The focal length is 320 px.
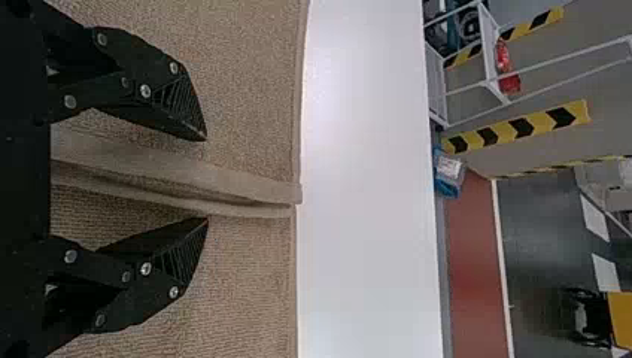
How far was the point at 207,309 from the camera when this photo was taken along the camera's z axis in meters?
0.191

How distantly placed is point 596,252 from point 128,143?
24.122 ft

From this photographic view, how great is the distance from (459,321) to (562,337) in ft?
7.553

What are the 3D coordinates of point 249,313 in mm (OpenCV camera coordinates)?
(-46, 88, 208)

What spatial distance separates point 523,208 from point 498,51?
2.091 meters

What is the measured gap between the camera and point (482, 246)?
2.415 metres

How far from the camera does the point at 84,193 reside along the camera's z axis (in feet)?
0.534

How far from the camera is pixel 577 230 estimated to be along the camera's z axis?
483.8 cm

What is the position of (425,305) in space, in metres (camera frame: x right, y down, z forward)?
(0.115, 0.140, 0.354)

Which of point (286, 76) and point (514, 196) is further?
point (514, 196)

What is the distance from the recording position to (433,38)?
2.426 meters

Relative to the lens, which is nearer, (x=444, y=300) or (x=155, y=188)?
(x=155, y=188)

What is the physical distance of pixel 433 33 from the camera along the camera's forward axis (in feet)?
8.008

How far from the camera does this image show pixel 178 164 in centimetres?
18.1

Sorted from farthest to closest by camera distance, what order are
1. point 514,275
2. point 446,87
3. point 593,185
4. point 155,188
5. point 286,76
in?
1. point 593,185
2. point 514,275
3. point 446,87
4. point 286,76
5. point 155,188

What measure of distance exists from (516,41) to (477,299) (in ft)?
5.605

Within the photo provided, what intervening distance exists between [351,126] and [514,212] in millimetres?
3310

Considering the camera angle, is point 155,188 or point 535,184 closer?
point 155,188

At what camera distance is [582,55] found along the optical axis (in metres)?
1.681

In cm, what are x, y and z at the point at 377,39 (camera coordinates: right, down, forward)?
(6.9, -16.8, 39.2)

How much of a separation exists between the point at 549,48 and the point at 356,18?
2.017 metres

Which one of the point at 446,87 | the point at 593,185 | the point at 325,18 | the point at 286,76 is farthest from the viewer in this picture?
the point at 593,185

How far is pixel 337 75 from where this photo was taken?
32.9 cm
